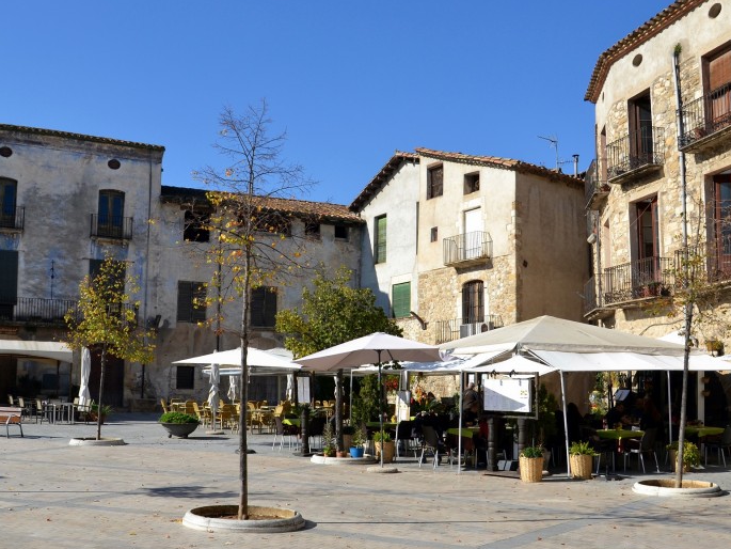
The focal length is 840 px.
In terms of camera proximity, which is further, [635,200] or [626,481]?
[635,200]

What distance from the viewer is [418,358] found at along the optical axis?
1465 centimetres

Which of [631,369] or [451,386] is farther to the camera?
[451,386]

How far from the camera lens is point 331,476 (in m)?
13.1

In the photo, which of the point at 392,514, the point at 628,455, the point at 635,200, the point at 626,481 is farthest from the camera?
the point at 635,200

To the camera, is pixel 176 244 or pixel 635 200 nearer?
pixel 635 200

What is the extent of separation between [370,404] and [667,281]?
7.65 meters

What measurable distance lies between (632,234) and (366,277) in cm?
1628

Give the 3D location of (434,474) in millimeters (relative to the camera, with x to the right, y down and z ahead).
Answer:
(1133, 3272, 13678)

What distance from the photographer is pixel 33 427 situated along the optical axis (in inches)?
929

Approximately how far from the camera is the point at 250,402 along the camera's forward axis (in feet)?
91.9

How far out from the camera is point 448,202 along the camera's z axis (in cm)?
3092

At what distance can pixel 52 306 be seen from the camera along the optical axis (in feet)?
105

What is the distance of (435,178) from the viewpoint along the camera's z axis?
105ft

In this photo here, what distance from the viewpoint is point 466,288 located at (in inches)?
1164

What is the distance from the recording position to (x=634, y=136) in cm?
2170

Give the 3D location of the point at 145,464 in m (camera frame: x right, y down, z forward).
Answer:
(-3.80, 3.27, 14.31)

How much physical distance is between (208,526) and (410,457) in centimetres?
916

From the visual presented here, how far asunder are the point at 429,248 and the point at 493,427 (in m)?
18.1

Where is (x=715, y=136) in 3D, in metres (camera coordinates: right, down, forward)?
(7.28, -2.87, 17.89)

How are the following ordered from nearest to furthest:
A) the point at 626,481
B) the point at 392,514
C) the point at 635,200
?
the point at 392,514 < the point at 626,481 < the point at 635,200

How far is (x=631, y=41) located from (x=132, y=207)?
20.5 metres

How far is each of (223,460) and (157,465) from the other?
1.45 metres
